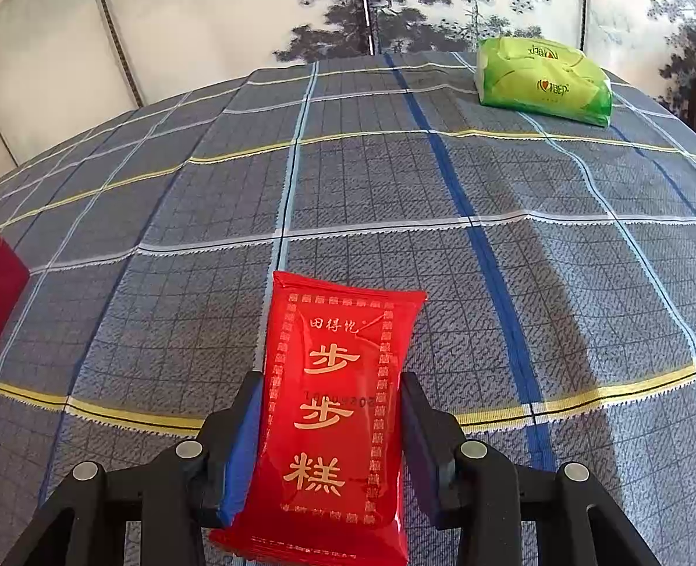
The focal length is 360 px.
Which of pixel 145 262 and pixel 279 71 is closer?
pixel 145 262

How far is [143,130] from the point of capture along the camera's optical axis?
0.391 m

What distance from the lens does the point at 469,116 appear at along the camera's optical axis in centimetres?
27.6

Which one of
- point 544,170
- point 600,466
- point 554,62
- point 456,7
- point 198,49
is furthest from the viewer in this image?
point 198,49

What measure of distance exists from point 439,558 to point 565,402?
0.074 m

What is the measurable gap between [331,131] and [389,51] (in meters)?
0.432

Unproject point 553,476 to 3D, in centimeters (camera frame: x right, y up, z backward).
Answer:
(5.2, -4.8, -6.9)

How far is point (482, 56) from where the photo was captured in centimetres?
27.5

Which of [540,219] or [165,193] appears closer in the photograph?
[540,219]

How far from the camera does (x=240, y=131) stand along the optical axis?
0.311 metres

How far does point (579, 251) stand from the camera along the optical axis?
165 millimetres

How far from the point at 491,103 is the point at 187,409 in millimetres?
337

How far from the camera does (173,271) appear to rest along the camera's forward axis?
0.626 ft

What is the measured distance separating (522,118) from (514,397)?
263 millimetres

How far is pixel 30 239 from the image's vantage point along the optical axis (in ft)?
0.848

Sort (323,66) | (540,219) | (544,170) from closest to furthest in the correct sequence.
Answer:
(540,219)
(544,170)
(323,66)

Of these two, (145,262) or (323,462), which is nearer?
(323,462)

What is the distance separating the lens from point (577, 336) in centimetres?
13.1

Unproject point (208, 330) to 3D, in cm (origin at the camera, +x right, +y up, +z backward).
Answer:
(-6.6, -2.2, -16.0)

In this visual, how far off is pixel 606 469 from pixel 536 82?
304mm

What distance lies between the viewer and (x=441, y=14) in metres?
0.514

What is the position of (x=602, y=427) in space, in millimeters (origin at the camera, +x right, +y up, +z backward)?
(99, -55, -104)

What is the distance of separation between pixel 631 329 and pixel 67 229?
41.4 cm
